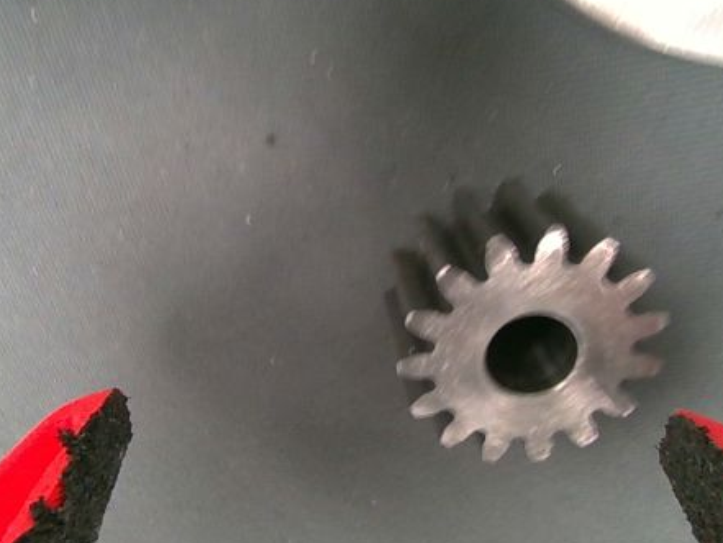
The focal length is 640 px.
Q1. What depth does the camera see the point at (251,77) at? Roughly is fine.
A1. Somewhere near 10 centimetres.

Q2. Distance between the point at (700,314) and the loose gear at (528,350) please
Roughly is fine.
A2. Roughly 5 centimetres in a straight line.

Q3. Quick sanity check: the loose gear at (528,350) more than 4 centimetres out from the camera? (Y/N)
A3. Y.

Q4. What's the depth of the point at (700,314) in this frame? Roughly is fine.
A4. Roughly 13 centimetres from the viewpoint.

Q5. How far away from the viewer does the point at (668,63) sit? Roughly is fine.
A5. 11 centimetres or so.

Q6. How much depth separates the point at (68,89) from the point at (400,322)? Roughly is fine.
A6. Roughly 2 centimetres farther from the camera.

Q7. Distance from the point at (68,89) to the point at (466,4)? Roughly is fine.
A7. Close to 6 centimetres.

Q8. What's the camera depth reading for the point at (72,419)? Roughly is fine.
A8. 8 centimetres from the camera.

